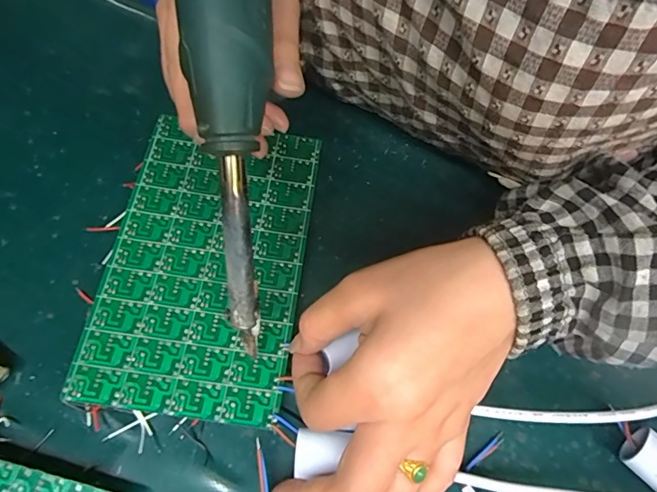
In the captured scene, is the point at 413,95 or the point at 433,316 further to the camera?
the point at 413,95

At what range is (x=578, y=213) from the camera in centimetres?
20.4

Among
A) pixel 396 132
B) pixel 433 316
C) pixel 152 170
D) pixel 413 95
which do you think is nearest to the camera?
pixel 433 316

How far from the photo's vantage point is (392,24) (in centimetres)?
20.7

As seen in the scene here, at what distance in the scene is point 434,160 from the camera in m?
0.32

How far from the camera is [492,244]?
0.20 metres

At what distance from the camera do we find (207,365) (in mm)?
252

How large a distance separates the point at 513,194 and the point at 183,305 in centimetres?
19.0

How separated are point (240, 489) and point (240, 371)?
5.9cm

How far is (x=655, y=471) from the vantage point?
220 millimetres

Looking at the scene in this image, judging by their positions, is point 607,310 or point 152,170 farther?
point 152,170

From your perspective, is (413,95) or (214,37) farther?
(413,95)

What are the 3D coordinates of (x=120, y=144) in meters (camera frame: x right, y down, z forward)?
(-0.152, -0.074, 0.330)

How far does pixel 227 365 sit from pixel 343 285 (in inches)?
3.29

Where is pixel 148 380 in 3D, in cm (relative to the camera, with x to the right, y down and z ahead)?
(-9.7, 7.2, 24.5)

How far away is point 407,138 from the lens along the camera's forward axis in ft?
1.08

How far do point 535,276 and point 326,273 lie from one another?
13.2cm

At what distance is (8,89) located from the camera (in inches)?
13.66

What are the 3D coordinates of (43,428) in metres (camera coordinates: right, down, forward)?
(-0.156, 0.100, 0.249)

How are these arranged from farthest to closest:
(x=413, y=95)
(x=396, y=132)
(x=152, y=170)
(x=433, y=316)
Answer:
(x=396, y=132) > (x=152, y=170) > (x=413, y=95) > (x=433, y=316)

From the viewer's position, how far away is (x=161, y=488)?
0.24m

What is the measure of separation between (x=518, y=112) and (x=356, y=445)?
0.16 meters

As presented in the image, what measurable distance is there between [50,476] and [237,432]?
0.09 metres
